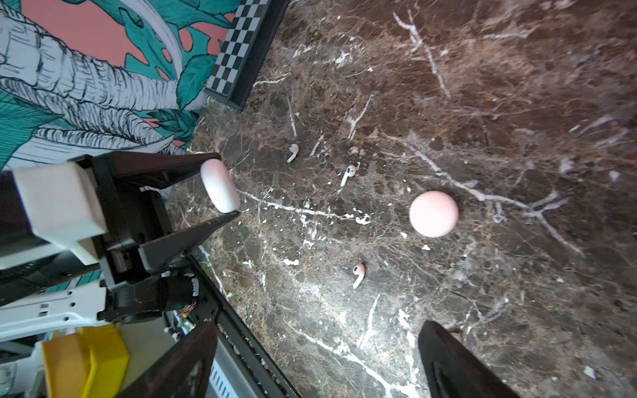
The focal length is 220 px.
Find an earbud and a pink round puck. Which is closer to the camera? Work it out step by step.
Earbud: at (359, 270), depth: about 29.3 cm
Pink round puck: at (434, 208), depth: about 24.9 cm
Comparison: 24.9 < 29.3
Answer: pink round puck
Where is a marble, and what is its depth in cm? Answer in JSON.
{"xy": [474, 100], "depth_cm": 26.3}
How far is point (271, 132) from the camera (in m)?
0.447
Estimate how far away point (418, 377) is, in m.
0.247
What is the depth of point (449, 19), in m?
0.295
